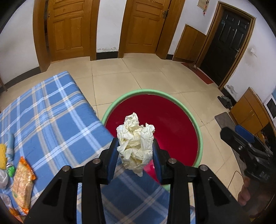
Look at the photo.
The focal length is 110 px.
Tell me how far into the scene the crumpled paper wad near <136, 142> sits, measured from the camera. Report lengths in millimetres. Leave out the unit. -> 105
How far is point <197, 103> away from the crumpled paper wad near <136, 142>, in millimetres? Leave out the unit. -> 1366
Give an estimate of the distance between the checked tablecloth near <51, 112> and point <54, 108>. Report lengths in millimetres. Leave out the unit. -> 12
